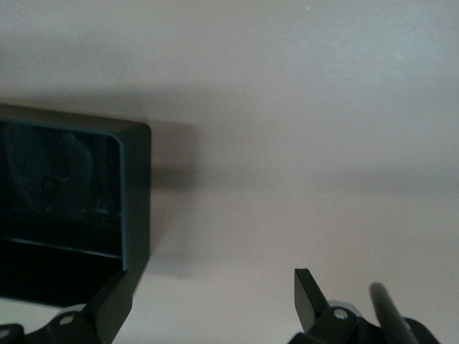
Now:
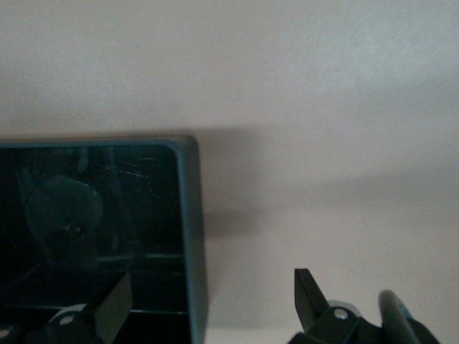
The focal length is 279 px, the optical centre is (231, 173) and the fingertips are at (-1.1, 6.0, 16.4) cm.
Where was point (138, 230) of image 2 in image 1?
[100, 190]
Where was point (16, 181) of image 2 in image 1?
[3, 137]
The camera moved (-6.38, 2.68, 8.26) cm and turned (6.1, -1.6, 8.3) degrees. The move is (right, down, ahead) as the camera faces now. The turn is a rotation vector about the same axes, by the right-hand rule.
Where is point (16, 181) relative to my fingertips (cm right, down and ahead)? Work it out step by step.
Match in image 1: (3, 137)
Lens distortion: small
With the camera's turn undone = (3, 137) rotated by (-6.1, 1.6, -8.3) degrees = (15, 199)
Disparity in y = 199 - 181 = 18 px
Pixels from centre = 199 - 173 = 26 px
Depth = (focal length * move down - pixels from centre * move ahead) / disparity = (279 * 2.68 - 26 * 8.26) / 18 = (747.72 - 214.76) / 18 = 532.96 / 18 = 29.6 cm
Right of the camera ~ -23.2 cm
Down from the camera ~ 0.9 cm
From the fingertips = (right, down, depth) - fingertips = (-23.2, 0.9, 29.6) - (-1.1, 6.0, 16.4) = (-22.1, -5.1, 13.2) cm
Between the fingers? no
